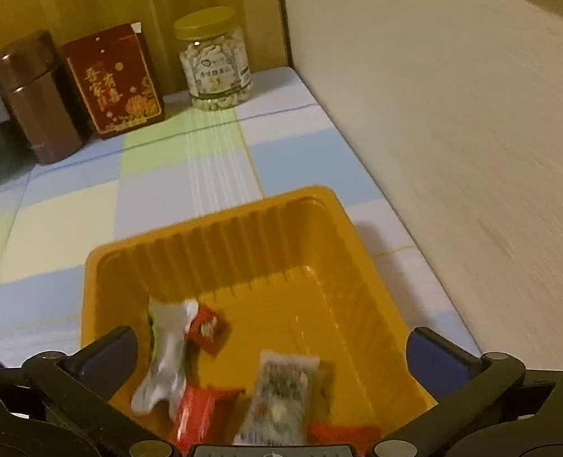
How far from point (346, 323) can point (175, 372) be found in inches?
5.28

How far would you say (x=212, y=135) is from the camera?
0.558 meters

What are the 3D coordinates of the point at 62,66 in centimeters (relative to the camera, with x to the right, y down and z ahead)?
(-32.8, -24.6, 53.5)

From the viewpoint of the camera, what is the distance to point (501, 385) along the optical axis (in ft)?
0.242

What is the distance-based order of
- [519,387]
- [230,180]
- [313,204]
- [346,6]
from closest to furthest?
[519,387] → [313,204] → [346,6] → [230,180]

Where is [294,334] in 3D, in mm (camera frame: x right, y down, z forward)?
(10, 84, 324)

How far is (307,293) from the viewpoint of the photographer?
1.154ft

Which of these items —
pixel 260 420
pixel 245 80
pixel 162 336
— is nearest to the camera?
pixel 260 420

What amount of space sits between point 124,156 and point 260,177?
8.50 inches

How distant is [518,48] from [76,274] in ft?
1.420

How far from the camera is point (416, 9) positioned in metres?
0.256

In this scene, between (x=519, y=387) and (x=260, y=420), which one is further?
(x=260, y=420)

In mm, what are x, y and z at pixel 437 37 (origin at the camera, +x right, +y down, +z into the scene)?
(104, -127, 244)

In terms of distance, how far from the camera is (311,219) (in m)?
0.347

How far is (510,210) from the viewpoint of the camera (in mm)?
221

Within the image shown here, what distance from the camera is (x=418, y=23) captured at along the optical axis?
26.1cm

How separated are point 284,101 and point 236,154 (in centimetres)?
13.9

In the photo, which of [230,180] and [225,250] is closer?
[225,250]

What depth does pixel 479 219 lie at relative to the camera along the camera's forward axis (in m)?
0.259

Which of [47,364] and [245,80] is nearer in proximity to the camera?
[47,364]

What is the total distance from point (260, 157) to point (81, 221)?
0.766ft

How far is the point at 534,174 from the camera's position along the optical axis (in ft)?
0.628

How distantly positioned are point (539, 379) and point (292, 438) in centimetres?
19.2
